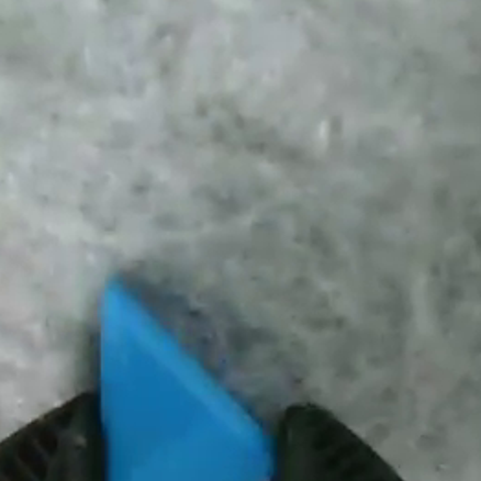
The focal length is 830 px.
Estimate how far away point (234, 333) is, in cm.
11.6
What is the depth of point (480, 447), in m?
0.122
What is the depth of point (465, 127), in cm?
10.7
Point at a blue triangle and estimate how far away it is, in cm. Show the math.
Position in the image: (166, 441)
Opposite edges: (104, 441), (268, 442)
Size in pixels = √((268 - 104)² + (442 - 441)²) = 164 px
Physical size ≈ 2.3 cm
Depth = focal length × physical size / size in pixels = 830 × 2.3 / 164 = 11.6 cm
